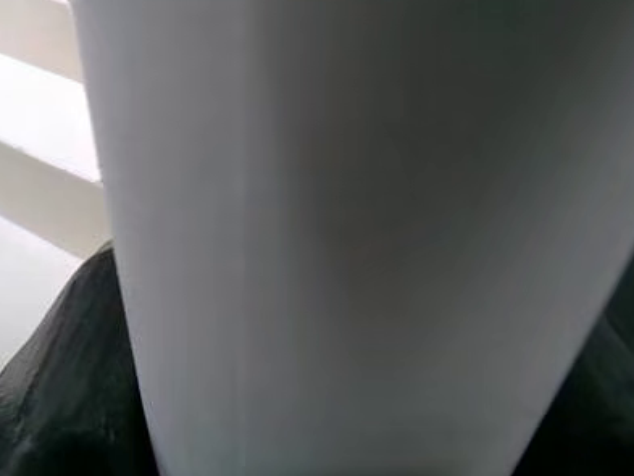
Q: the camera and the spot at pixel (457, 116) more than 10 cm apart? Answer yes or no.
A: no
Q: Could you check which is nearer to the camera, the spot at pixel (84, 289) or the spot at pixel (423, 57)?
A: the spot at pixel (423, 57)
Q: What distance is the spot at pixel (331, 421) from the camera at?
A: roughly 5.4 cm
